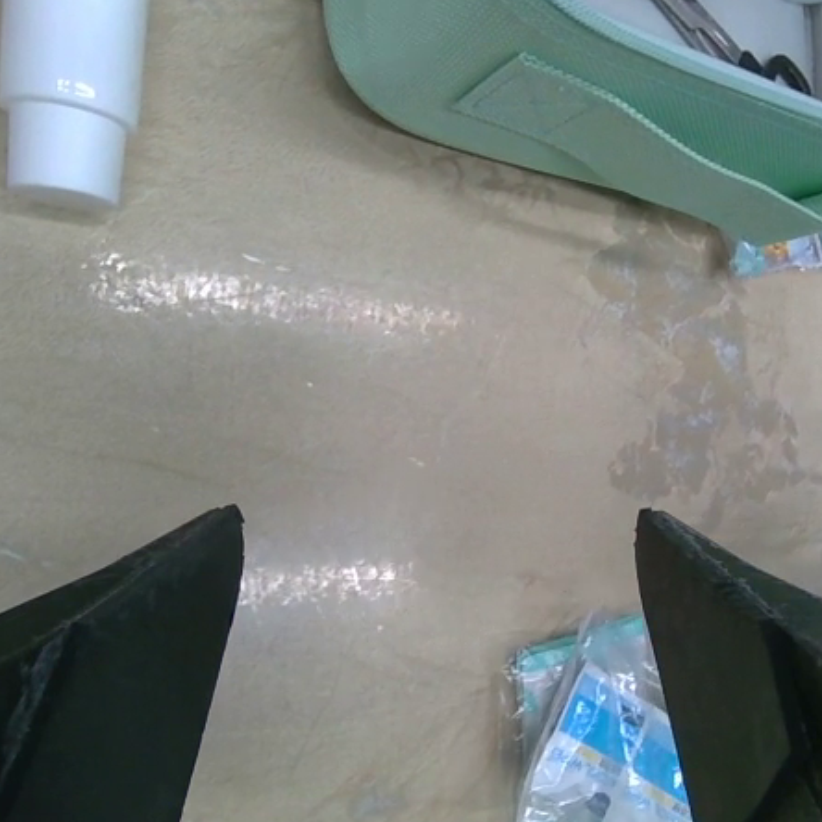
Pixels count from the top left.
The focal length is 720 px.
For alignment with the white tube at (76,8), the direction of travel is left.
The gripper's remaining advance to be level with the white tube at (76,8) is 4.1 in.
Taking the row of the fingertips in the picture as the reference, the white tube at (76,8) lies above it.
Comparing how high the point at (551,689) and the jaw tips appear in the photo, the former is lower.
